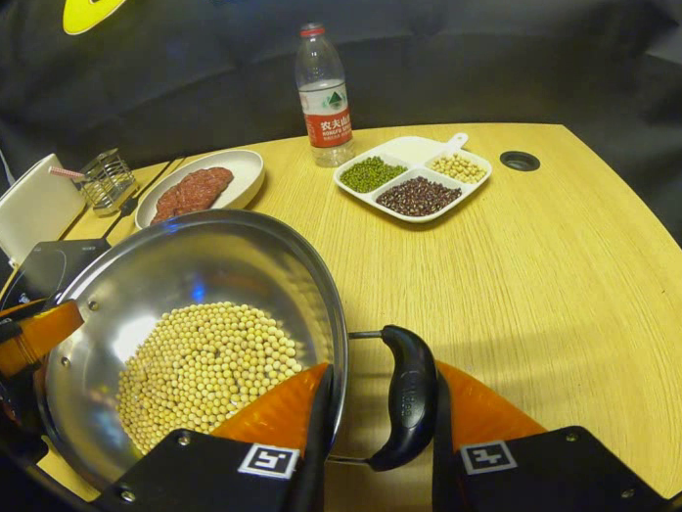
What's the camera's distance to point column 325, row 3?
Approximately 33.4 cm.
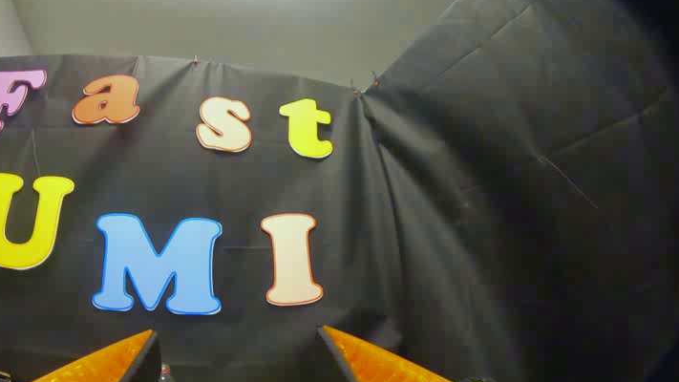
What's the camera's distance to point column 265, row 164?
Approximately 92.9 cm.
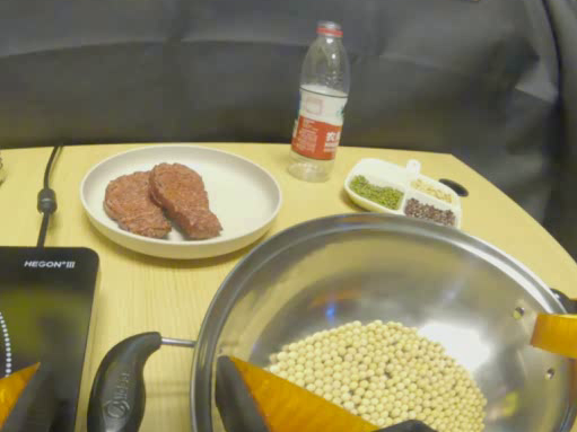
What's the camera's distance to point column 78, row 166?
Approximately 42.5 cm.
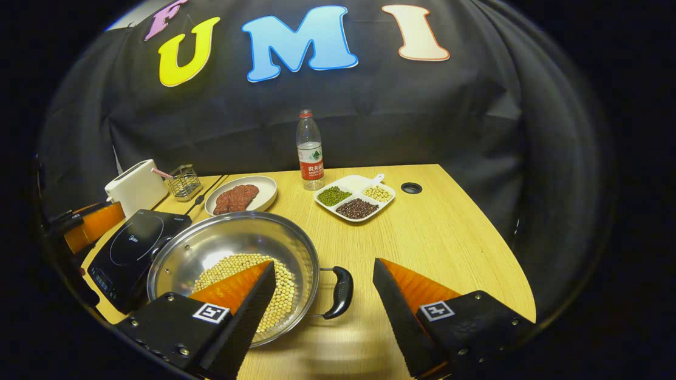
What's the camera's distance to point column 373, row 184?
Approximately 48.5 cm.
